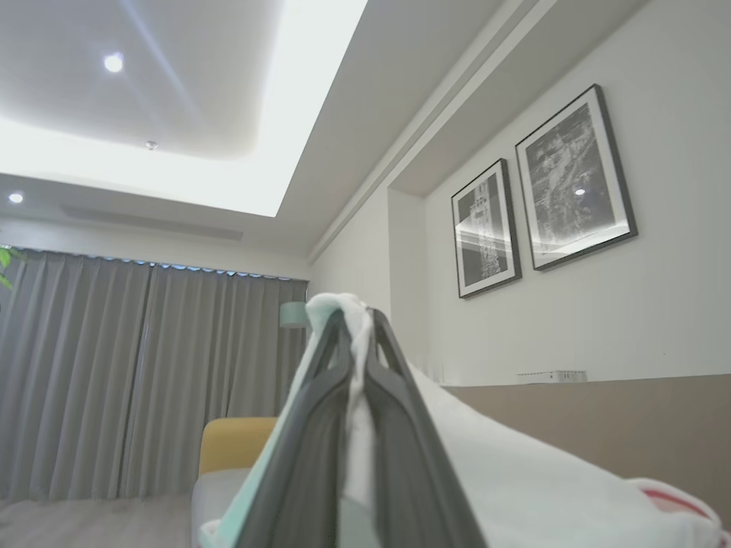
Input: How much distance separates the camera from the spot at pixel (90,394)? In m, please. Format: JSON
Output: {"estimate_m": 2.99}
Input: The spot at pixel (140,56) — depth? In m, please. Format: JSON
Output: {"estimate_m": 1.91}
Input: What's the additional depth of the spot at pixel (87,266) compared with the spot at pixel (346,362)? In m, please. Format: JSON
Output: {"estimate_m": 3.20}
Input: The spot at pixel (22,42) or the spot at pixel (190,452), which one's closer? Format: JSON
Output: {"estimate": "spot at pixel (22,42)"}
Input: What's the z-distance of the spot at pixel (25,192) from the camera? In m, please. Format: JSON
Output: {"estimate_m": 2.88}
